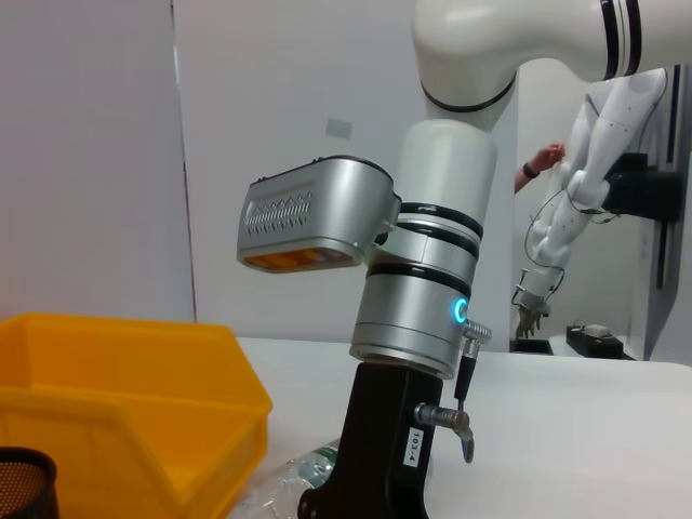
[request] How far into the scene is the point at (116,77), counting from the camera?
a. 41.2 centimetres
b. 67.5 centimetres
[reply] b
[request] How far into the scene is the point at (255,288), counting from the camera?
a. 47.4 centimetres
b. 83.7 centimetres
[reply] b
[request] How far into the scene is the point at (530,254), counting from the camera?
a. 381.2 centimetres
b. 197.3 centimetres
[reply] b
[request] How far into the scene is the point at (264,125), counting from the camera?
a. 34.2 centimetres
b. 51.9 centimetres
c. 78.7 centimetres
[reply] c
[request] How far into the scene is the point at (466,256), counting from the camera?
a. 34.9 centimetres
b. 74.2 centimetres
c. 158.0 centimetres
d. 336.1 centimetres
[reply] a
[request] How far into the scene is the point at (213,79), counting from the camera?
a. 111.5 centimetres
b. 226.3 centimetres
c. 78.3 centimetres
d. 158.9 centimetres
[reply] c
